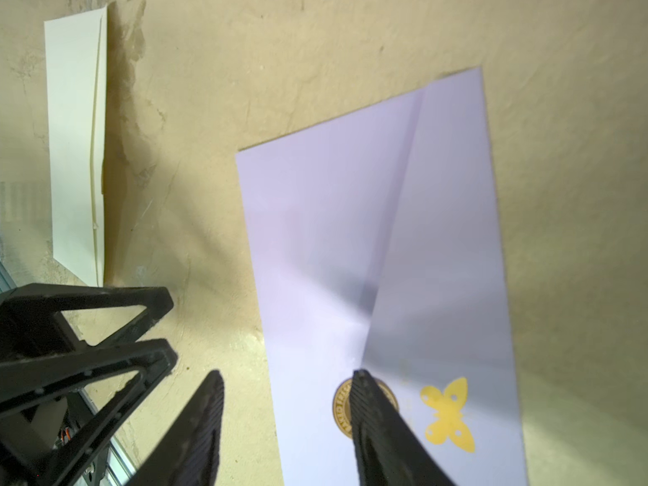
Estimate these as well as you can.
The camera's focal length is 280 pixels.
Q: Which way does the round gold seal at pixel x=340, y=409 slide in the picture if it's pulled toward the gold butterfly at pixel x=449, y=425, left or right?
A: Right
Q: Which side of the gold butterfly at pixel x=449, y=425 would I tap, right or left as seen in the image, to move it farther from the round gold seal at pixel x=340, y=409?
A: Left
